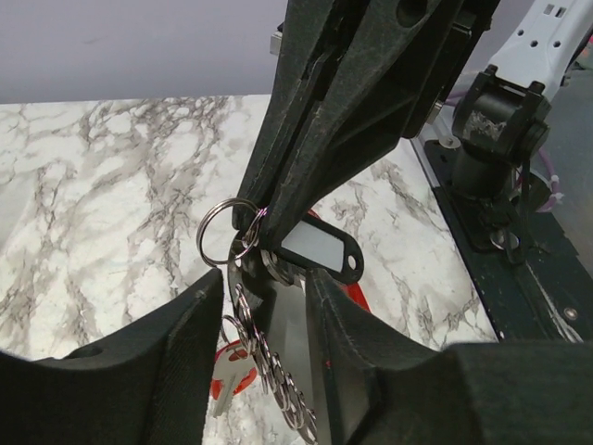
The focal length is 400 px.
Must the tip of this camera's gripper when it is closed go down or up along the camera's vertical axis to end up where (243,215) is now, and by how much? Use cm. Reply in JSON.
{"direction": "up", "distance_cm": 2.3}

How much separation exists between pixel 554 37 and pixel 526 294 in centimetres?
24.6

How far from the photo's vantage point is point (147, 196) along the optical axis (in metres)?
0.50

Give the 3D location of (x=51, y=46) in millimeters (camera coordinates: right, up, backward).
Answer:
(-395, 283, -630)

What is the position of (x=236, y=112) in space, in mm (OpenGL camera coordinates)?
(-95, 173, -630)

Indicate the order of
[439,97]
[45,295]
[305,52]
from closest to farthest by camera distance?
[305,52]
[439,97]
[45,295]

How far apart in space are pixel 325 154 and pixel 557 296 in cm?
39.0

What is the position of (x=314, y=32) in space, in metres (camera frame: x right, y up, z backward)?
(0.005, 0.056, -0.118)

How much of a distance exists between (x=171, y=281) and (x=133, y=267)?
0.05m

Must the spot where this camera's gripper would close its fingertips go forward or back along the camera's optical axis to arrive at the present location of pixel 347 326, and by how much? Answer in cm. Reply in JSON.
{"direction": "back", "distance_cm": 6.0}

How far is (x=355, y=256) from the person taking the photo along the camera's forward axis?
14.8 centimetres

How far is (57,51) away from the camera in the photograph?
63.5 centimetres

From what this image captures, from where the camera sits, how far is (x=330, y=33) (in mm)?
120

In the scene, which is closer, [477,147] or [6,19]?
[477,147]

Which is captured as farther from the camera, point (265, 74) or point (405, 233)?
point (265, 74)

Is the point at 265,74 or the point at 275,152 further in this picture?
the point at 265,74

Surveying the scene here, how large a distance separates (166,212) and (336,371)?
0.43 metres

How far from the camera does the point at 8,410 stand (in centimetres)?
3.7

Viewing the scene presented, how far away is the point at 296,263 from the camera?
0.457ft

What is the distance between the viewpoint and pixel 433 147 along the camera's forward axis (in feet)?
1.86

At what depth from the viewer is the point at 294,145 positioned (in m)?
0.12

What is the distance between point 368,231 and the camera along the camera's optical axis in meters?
0.47

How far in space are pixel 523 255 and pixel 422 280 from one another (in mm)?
117

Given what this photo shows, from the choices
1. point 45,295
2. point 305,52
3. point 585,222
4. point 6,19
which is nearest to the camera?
point 305,52

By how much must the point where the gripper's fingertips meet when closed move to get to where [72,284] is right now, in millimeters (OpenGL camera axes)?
(-221, -44, -259)

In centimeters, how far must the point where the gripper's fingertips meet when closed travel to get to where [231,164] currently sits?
41.5

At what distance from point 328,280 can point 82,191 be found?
474mm
